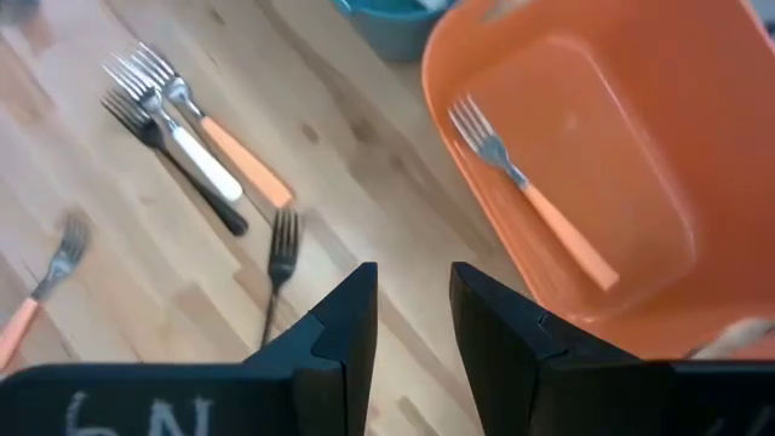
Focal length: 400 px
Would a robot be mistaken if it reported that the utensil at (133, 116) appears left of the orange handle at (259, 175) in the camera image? no
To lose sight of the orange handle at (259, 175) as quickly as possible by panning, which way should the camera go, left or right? right
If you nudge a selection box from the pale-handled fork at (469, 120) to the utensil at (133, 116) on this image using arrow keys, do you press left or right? left
